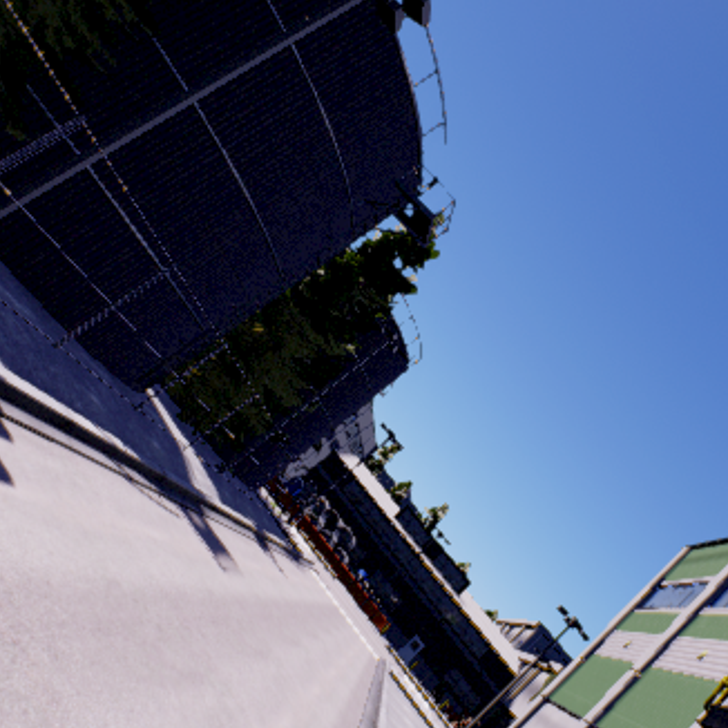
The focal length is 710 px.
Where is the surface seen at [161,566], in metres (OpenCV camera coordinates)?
(-3.13, 3.11, 11.83)

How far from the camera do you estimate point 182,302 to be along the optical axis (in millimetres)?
21779

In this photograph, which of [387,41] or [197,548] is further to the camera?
[387,41]

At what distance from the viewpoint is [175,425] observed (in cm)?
2920

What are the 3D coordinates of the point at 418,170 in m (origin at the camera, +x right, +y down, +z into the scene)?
(2.00, -6.96, 24.84)

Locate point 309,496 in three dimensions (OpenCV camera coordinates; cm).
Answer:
(-524, 1303, 7419)

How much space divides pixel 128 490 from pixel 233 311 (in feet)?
35.2

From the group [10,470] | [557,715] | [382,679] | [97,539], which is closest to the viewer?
[10,470]

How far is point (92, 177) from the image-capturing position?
18057 millimetres

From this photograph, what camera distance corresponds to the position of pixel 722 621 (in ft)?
77.7

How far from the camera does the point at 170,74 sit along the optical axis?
18001 millimetres

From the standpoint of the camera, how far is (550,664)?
64584 mm

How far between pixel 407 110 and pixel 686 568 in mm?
24458

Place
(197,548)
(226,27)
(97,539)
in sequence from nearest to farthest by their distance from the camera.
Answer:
(97,539)
(197,548)
(226,27)

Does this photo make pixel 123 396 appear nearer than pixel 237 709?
No

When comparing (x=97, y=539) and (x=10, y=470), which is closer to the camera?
(x=10, y=470)

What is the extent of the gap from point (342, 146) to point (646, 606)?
25539 mm

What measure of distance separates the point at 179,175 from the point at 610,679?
24.3 metres

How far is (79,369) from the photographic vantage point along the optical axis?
1722 centimetres

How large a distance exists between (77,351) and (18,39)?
7.74 meters

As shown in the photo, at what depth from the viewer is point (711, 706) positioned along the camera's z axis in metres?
11.2

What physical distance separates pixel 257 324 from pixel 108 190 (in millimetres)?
16371

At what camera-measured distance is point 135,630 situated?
8.59 metres
